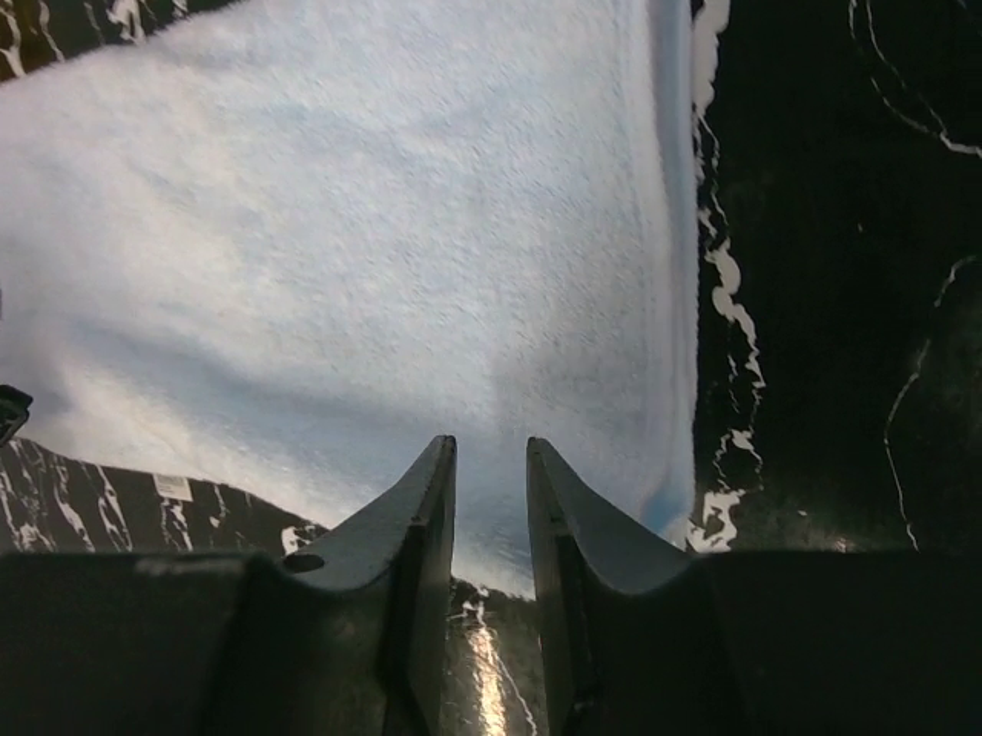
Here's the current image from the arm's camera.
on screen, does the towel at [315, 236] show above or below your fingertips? above
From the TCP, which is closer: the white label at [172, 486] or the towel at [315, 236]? towel
